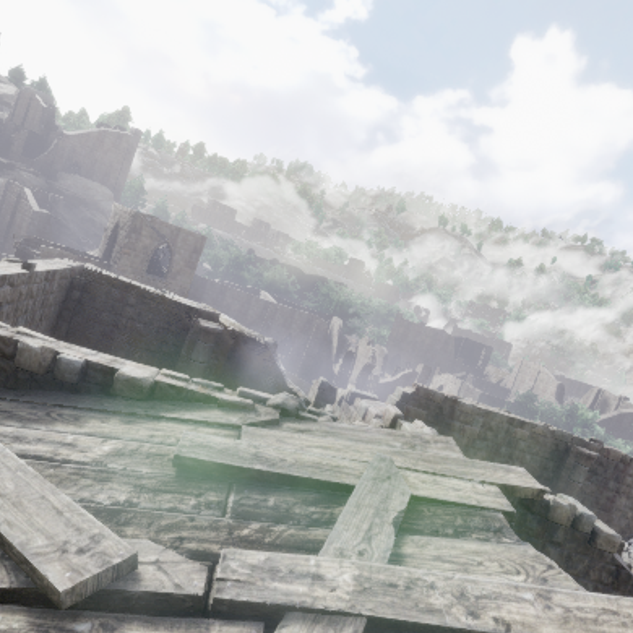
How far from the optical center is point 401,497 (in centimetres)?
633

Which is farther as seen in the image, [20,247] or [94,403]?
[20,247]

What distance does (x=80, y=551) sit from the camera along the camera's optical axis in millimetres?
4457

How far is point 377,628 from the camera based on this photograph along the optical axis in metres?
4.56

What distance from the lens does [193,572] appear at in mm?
4559

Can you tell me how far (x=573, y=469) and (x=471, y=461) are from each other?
14.2 meters

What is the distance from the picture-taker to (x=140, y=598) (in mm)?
4304

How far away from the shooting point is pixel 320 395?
18.1 m

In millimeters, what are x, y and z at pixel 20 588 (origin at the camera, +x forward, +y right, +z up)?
(4210, -2354, -2172)

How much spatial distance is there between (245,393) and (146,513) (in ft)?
10.6

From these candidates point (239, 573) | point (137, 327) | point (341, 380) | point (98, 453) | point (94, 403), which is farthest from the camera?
point (341, 380)

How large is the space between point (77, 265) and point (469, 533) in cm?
1426

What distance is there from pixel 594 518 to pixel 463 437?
10005 mm

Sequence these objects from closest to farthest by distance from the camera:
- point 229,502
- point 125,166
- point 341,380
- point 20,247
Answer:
point 229,502, point 20,247, point 341,380, point 125,166

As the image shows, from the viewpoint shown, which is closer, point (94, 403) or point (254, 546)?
point (254, 546)

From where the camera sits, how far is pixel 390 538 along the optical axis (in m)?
5.56

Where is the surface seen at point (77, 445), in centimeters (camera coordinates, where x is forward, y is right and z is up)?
(660, -299, -163)

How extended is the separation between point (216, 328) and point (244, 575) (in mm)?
12672

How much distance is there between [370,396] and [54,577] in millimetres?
10983

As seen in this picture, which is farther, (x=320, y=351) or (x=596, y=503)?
(x=320, y=351)

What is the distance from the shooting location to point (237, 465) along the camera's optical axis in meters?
6.39

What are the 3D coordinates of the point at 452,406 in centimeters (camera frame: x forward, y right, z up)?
(1900, 501, -334)

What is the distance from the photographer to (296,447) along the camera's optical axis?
23.8 ft
